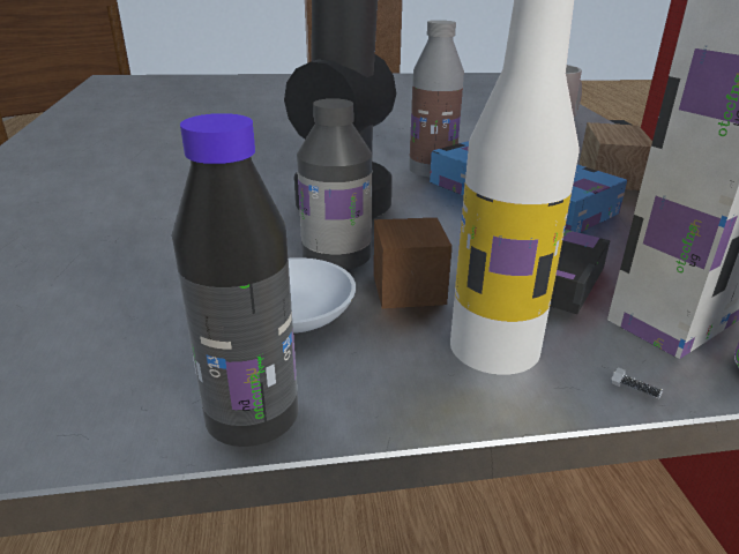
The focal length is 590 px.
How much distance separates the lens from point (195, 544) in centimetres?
114.6

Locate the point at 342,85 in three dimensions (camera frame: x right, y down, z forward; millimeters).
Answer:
(-22, -159, 492)

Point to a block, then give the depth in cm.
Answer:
(411, 262), 41.4 cm

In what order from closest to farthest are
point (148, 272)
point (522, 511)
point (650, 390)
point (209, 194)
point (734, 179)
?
point (209, 194), point (734, 179), point (650, 390), point (148, 272), point (522, 511)

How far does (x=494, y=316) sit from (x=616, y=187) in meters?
0.29

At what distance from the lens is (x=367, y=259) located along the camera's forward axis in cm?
49.3

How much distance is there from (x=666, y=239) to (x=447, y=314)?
0.15 metres

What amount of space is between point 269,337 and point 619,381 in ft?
0.70

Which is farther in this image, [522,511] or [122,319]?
[522,511]

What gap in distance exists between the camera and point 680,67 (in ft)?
1.07

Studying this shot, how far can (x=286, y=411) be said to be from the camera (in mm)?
318

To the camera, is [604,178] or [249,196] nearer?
[249,196]

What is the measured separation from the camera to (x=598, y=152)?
0.63 m

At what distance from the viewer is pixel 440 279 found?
424 millimetres

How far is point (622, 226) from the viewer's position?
55.8cm

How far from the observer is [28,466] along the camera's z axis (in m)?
0.30

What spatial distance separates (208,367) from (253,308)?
4.3 centimetres

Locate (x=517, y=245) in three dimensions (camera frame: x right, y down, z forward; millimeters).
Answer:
(82, -17, 321)

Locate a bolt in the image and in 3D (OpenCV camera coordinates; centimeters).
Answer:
[634,383], at (16.0, 6.4, 35.0)
